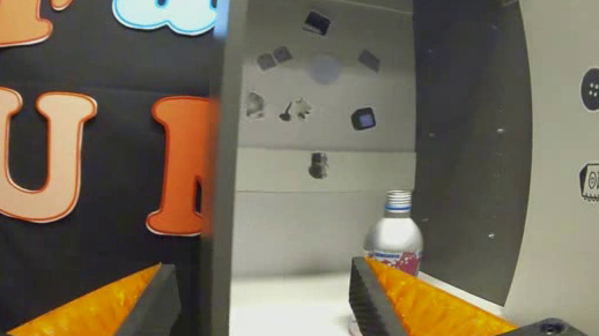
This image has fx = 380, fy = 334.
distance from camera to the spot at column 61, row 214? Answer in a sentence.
The spot at column 61, row 214 sits 24.1 in from the camera.

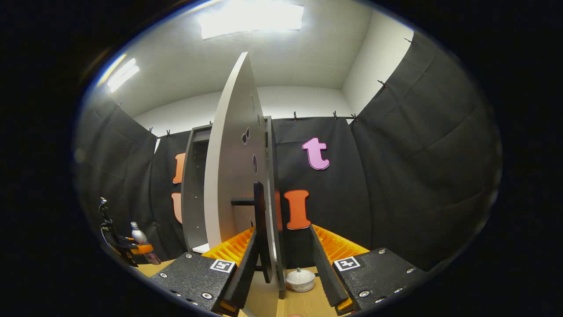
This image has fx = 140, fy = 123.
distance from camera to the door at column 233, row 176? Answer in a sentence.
The door at column 233, row 176 sits 6.2 in from the camera.

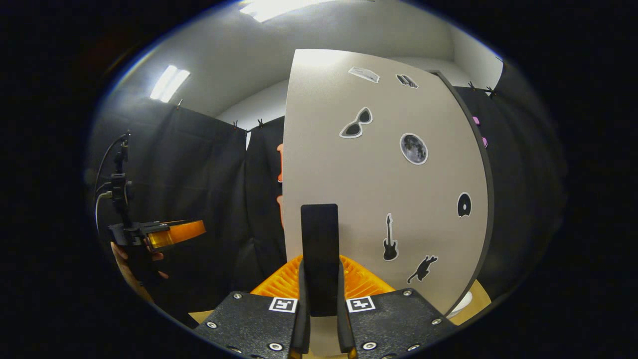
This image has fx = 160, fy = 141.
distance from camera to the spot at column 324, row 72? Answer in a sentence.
The spot at column 324, row 72 sits 7.0 in from the camera.

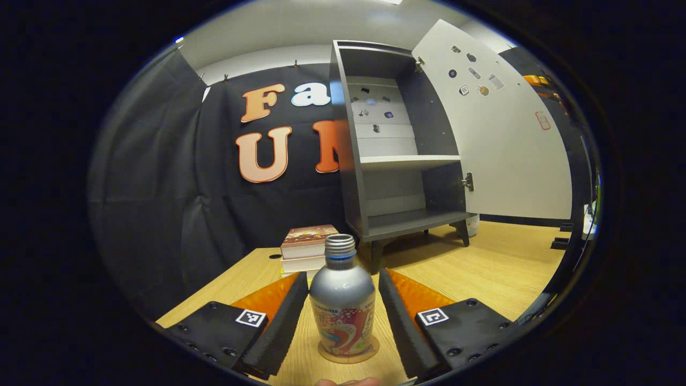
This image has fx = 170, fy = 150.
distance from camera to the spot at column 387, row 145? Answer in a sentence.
The spot at column 387, row 145 sits 27.4 in from the camera.

